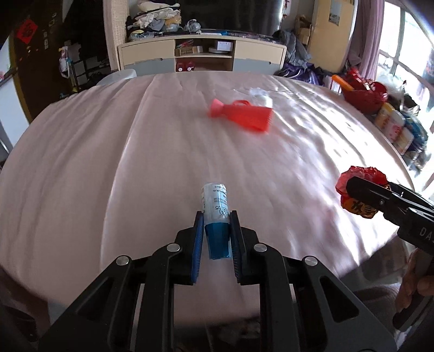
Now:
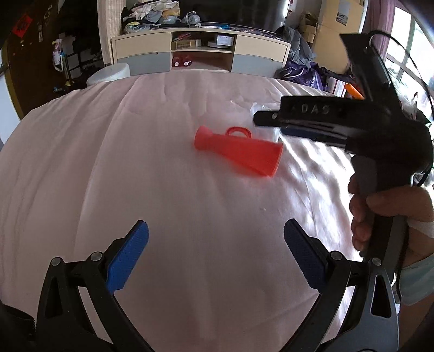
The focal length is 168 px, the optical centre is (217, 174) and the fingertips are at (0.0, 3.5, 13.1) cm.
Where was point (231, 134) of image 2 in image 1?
[236, 104]
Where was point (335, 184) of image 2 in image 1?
[321, 141]
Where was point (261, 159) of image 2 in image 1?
[258, 119]
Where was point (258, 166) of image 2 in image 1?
[257, 124]
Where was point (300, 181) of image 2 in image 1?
[291, 137]
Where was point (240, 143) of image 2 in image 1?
[242, 109]
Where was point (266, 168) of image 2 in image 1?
[263, 125]
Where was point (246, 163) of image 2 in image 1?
[248, 123]
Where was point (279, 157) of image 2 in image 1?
[270, 117]
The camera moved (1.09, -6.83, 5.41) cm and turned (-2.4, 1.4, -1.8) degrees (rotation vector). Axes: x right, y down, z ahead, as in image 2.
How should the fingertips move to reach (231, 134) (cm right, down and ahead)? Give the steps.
In image 1: (236, 104)
Lens distortion: too large to triangulate
Depth by eye ≈ 19.3 cm
Right of the camera = (x - centre x) × depth / focal length = (231 - 217) × 19.3 / 168 = 1.6 cm
Down from the camera = (y - centre y) × depth / focal length = (134 - 174) × 19.3 / 168 = -4.6 cm
From the fingertips = (right, down, depth) - fingertips = (1.6, -4.6, 19.3) - (0.0, 3.5, 13.1) = (1.6, -8.1, 6.2) cm
Between the fingers? no
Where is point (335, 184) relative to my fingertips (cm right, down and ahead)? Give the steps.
In image 1: (321, 141)
Lens distortion: too large to triangulate
Depth by eye ≈ 17.6 cm
Right of the camera ≈ 15.2 cm
Down from the camera ≈ 1.3 cm
From the fingertips = (right, down, depth) - fingertips = (15.2, 1.3, 17.6) - (0.0, 3.5, 13.1) = (15.2, -2.2, 4.5) cm
Between the fingers? no
